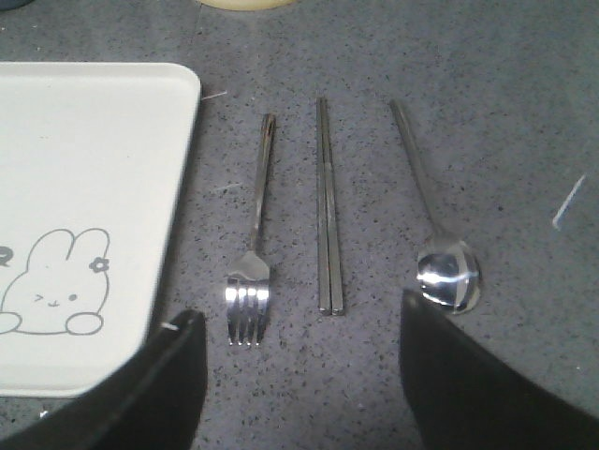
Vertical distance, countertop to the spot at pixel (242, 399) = 0 mm
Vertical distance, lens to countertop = 242 mm
